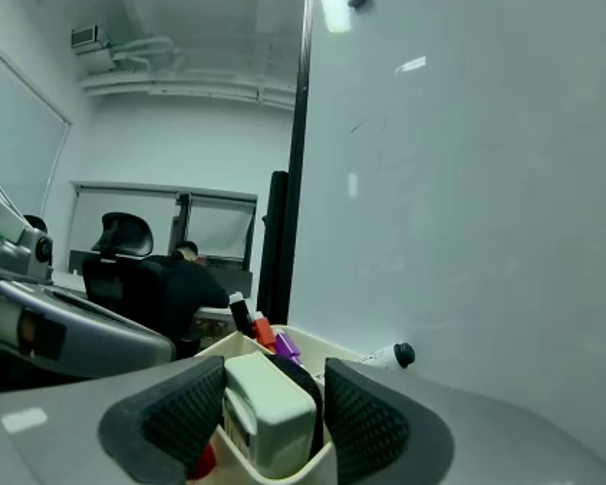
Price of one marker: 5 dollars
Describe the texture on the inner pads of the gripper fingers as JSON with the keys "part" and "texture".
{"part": "gripper finger pads", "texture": "bumpy grid"}
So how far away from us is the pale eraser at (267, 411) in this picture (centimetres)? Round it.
6
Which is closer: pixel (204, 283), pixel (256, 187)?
pixel (204, 283)
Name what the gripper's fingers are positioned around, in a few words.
a pale whiteboard eraser
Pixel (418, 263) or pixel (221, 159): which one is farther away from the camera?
pixel (221, 159)
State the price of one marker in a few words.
5 dollars
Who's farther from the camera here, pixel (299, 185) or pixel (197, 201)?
pixel (197, 201)
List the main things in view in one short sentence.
There is a whiteboard, a holder with markers and a pale eraser, an office chair, a person in dark clothes, and windows with blinds.
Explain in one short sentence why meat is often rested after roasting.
Resting helps the meat keep its juices when it is sliced.
